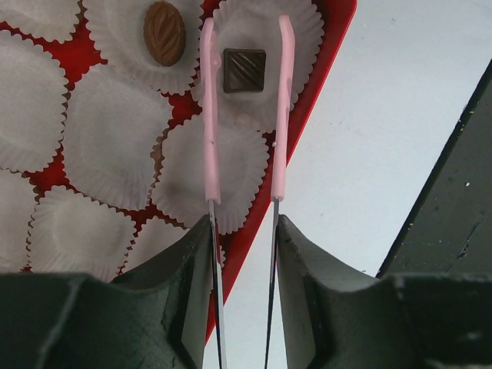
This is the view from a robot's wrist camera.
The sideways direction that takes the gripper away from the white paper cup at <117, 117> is right.
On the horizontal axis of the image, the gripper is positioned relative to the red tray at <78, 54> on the right.
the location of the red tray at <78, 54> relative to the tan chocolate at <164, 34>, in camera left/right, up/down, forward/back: 5.1 centimetres to the left, 1.1 centimetres down and 0.0 centimetres back
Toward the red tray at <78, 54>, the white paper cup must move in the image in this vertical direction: up.
